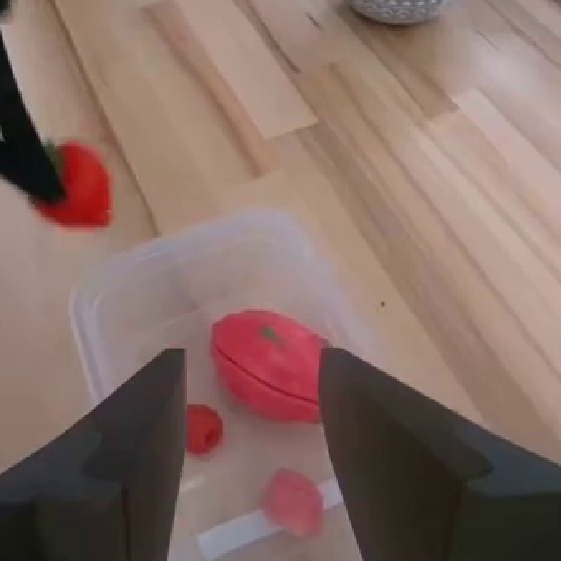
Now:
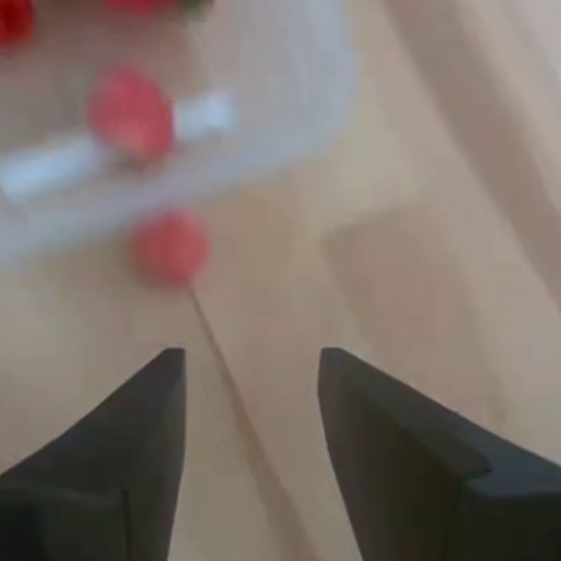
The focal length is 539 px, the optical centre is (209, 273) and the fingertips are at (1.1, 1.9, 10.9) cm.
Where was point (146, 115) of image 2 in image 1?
[306, 509]
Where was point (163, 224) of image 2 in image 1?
out of view
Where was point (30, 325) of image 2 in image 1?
out of view
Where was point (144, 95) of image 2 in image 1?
[303, 495]
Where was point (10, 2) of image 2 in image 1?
[212, 430]
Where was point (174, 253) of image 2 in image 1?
out of view
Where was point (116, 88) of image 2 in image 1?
[284, 492]
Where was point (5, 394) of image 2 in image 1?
out of view
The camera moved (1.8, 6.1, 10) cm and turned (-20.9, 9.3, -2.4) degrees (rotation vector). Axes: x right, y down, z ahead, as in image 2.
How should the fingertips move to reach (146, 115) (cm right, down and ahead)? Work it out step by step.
Same point in image 1: (306, 509)
Lens distortion: small
With the camera's turn undone = (306, 509) rotated by (20.9, -9.3, 2.4) degrees = (207, 299)
Shift in y = 299 - 115 = 184 px
Pixels from centre = 299 - 273 = 26 px
Depth = (focal length * move down - pixels from centre * move ahead) / shift = (539 * 6.1 - 26 * 10) / 184 = (3287.9 - 260) / 184 = 3027.9 / 184 = 16.5 cm
Right of the camera = (x - centre x) * depth / focal length = (146 - 209) * 16.5 / 539 = -1.9 cm
Down from the camera = (y - centre y) * depth / focal length = (115 - 273) * 16.5 / 539 = -4.8 cm
From the fingertips = (right, down, depth) - fingertips = (-1.9, -4.8, 16.5) - (1.1, 1.9, 10.9) = (-3.0, -6.7, 5.6) cm
Between the fingers? no
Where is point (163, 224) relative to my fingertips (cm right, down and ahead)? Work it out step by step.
Same point in image 1: out of view, so can't triangulate
Estimated depth ≈ 17.0 cm
Right of the camera = (x - centre x) * depth / focal length = (163 - 209) * 17.0 / 539 = -1.5 cm
Down from the camera = (y - centre y) * depth / focal length = (224 - 273) * 17.0 / 539 = -1.5 cm
From the fingertips = (right, down, depth) - fingertips = (-1.5, -1.5, 17.0) - (1.1, 1.9, 10.9) = (-2.6, -3.4, 6.1) cm
Between the fingers? no
